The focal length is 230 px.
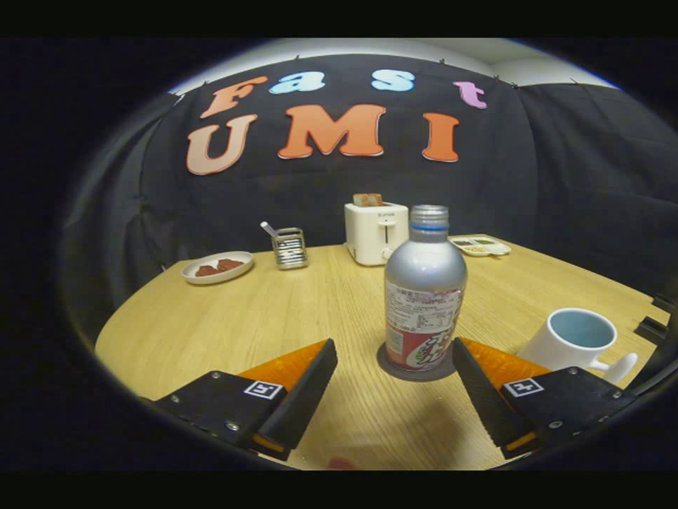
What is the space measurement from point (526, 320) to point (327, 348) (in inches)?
10.20

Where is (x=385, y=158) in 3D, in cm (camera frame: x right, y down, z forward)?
(12.3, -32.3, 60.8)

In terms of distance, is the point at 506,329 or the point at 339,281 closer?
the point at 506,329

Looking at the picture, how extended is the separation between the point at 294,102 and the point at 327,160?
0.254m

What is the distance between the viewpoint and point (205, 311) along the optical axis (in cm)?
34.5

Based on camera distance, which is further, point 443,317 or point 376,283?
point 376,283

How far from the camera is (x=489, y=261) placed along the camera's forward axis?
422mm

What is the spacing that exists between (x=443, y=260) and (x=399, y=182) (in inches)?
22.20

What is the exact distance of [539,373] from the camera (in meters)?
0.062

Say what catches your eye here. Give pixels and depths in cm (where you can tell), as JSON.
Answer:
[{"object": "bottle", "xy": [424, 290], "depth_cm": 14.3}, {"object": "white cup", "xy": [576, 341]}, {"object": "small metal holder", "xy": [289, 247], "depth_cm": 49.2}, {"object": "plate", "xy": [217, 268], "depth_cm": 53.3}, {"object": "dark round coaster", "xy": [390, 365], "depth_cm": 19.2}, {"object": "toaster", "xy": [375, 232], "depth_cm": 44.6}]

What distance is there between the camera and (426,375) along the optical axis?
170mm

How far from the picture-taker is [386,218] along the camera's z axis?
17.21 inches

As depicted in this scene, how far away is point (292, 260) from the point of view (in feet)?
1.610

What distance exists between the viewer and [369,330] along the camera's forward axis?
255mm

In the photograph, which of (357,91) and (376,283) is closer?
(376,283)

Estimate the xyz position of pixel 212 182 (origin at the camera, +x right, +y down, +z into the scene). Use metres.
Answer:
(-0.421, -0.265, 0.636)

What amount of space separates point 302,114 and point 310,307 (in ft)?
1.991

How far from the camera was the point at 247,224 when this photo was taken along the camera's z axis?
68.6 cm
